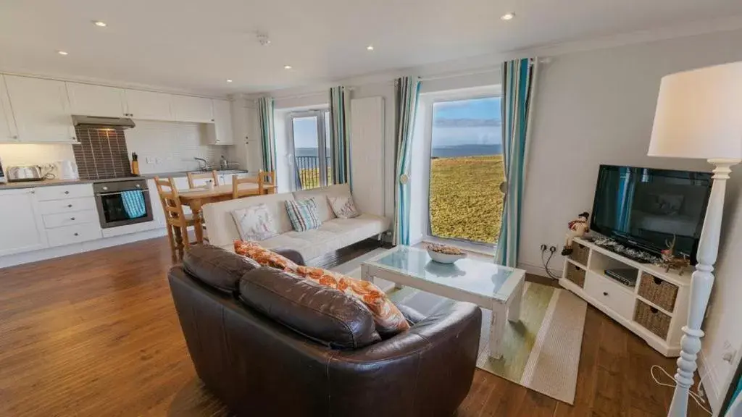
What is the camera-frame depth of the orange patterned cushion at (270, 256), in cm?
167.1
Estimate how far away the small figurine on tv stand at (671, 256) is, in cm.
210.4
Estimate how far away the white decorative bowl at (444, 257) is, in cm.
254.1
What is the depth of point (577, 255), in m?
2.80
